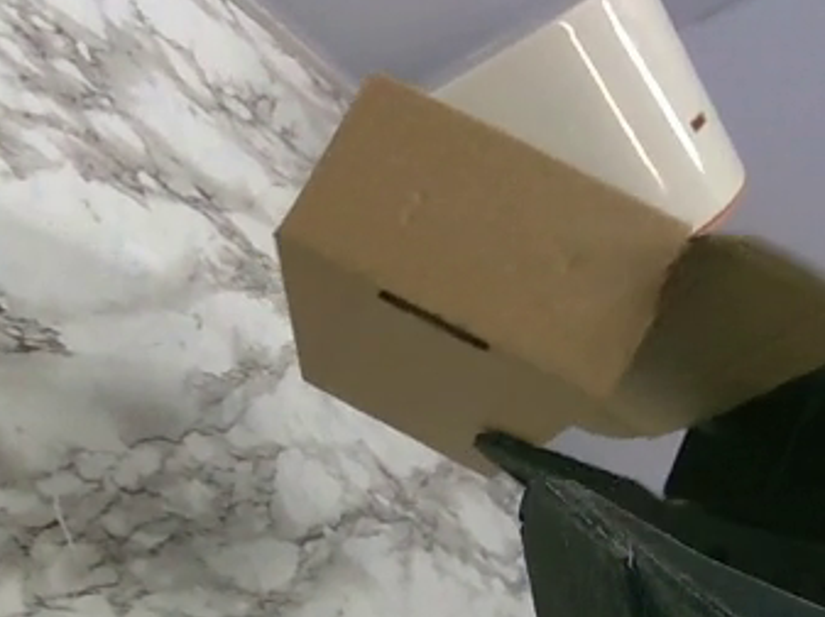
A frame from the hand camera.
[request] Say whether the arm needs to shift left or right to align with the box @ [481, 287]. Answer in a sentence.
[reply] The lateral correction needed for the box @ [481, 287] is to the right.
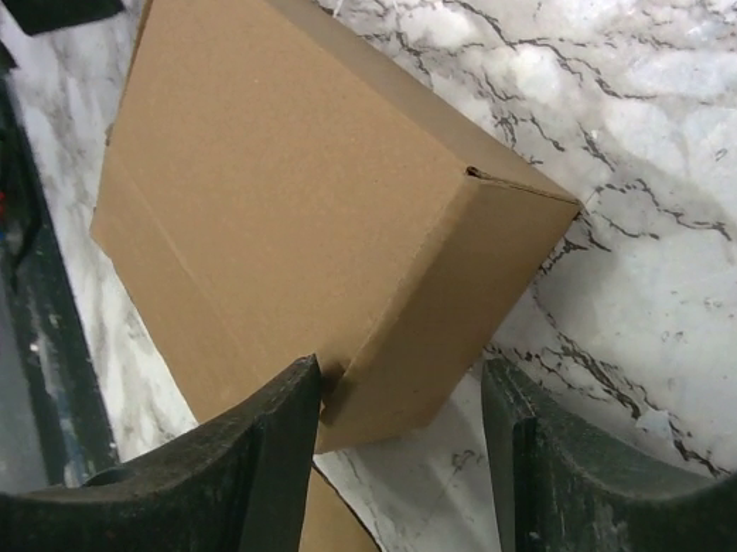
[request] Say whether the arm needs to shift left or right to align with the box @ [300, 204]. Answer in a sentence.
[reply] The lateral correction needed for the box @ [300, 204] is to the left.
